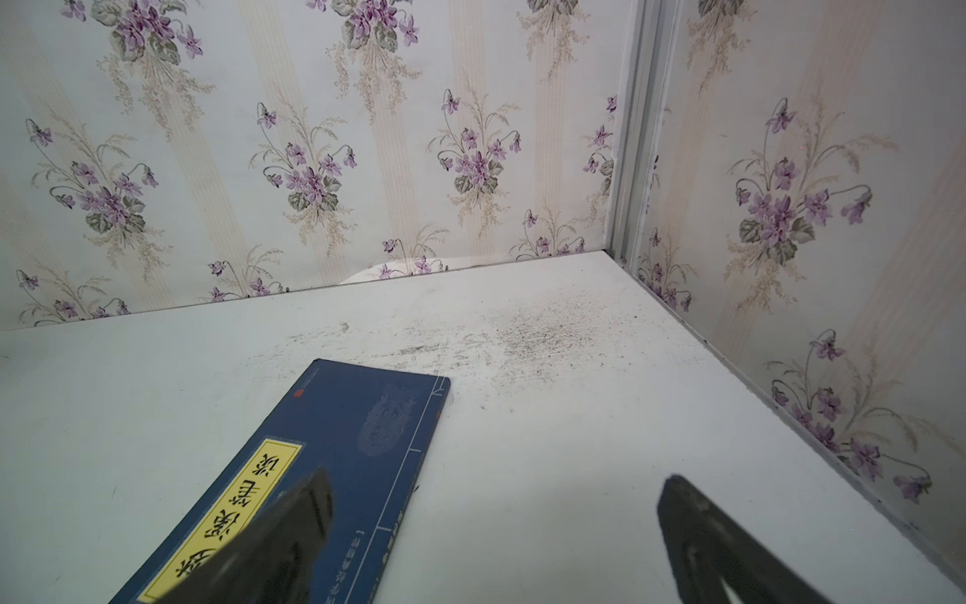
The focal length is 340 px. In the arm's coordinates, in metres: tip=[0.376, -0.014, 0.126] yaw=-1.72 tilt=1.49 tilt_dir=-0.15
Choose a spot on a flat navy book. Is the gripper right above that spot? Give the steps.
Flat navy book: at (323, 454)
Spot straight below the gripper: below the image
Gap right in the image ≈ -0.123 m
Gap up in the image ≈ 0.099 m
Image right, in the arm's axes = (cos(yaw), sin(yaw)) = (cos(-1.72), sin(-1.72)) = (-0.149, -0.989)
Image up, in the arm's axes = (-sin(yaw), cos(yaw)) = (0.989, -0.149)
Move = gap right × image right + gap up × image up = -0.123 × (-0.149, -0.989) + 0.099 × (0.989, -0.149) = (0.116, 0.107) m
New position = tip + move = (0.376, -0.014) + (0.116, 0.107) = (0.492, 0.093) m
Length of the move = √(0.116² + 0.107²) = 0.158 m
Lined up (within 0.02 m)? 0.158 ≥ 0.02, so no
